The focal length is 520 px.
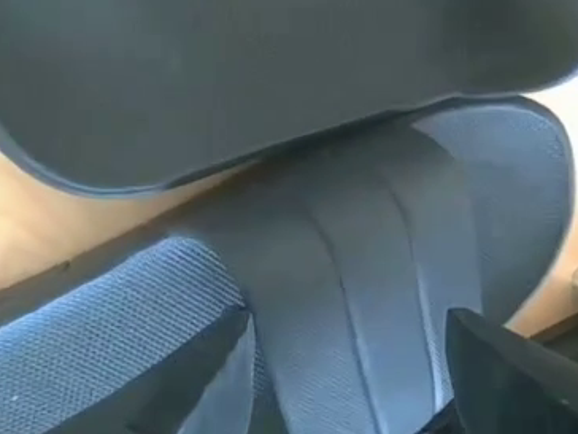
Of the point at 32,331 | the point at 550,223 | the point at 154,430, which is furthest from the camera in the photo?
the point at 550,223

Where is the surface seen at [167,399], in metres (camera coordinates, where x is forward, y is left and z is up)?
(0.066, 0.016, -0.024)

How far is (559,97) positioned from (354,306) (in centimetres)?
12.7

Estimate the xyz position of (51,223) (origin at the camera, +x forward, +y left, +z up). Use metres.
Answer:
(0.155, 0.069, -0.002)

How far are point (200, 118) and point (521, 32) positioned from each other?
9.1cm

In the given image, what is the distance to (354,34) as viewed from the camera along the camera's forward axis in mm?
153

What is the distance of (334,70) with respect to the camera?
0.500 feet

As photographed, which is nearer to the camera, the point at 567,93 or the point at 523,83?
the point at 523,83

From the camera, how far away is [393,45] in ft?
0.513

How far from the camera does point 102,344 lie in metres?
0.125

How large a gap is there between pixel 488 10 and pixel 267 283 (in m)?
0.105

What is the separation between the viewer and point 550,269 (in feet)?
0.639

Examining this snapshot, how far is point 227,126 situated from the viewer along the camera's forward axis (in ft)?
0.476

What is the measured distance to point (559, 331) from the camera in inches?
8.56

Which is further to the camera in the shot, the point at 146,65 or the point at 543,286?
the point at 543,286

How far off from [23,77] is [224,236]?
0.060m

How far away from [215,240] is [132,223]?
48 mm

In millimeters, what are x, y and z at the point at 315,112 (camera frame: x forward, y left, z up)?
(151, -8, 30)

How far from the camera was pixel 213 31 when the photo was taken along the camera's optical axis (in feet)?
0.469

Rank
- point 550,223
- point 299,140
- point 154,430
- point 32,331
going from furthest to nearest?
1. point 550,223
2. point 299,140
3. point 32,331
4. point 154,430

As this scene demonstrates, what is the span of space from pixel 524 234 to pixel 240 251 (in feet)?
0.371

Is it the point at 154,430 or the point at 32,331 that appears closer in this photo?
the point at 154,430

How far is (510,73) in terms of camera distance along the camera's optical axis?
14.7cm
